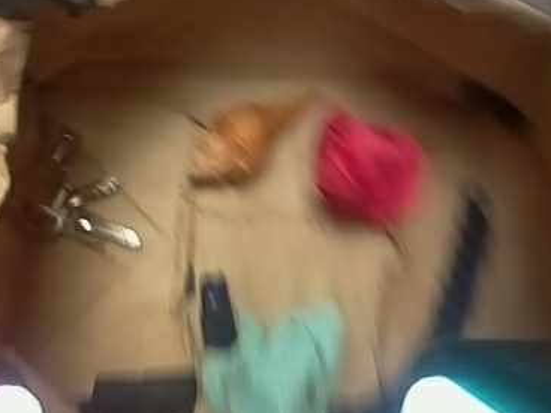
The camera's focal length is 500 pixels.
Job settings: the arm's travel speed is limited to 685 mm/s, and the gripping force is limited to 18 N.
Compute the depth of the point at (x=132, y=127) in camera coordinates. Measure in centimetres. Roughly is fine. Digits only. Answer: 25
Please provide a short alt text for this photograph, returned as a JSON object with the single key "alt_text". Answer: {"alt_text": "Blurry view from a gripper of a tan surface with a bright pink bundle, an orange item, a mint-green cloth, shiny metallic pieces and dark objects."}
Work out how far the point at (x=357, y=404) is from the camera's viewpoint. Measure in centimetres. Roughly is fine. Digits only. Answer: 24
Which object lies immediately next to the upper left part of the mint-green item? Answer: A small dark, elongated object
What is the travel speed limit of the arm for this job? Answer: The arm's travel speed is limited to 685 mm/s.
Of the two, the mint-green cloth at (x=279, y=388) and the point at (x=111, y=232), which one is farther back? Answer: point at (x=111, y=232)
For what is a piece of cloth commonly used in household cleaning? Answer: Wiping surfaces
